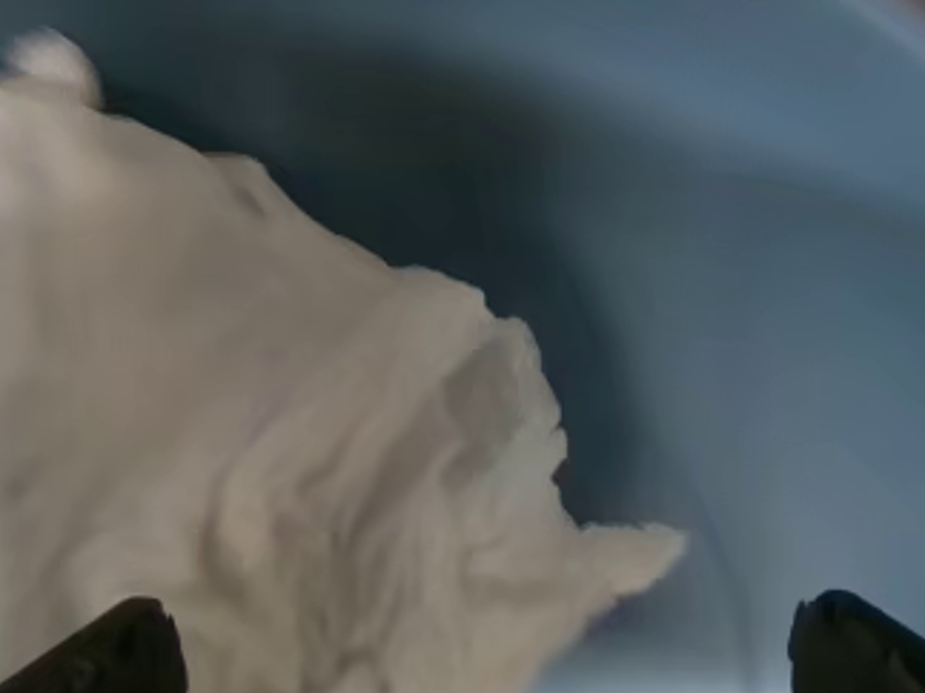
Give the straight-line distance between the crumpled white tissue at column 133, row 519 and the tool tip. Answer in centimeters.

4.2 cm

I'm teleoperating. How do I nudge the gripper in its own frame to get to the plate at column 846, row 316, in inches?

Right 1.7 in, then up 1.0 in, then forward 1.0 in

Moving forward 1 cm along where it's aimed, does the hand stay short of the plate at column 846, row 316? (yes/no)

Yes

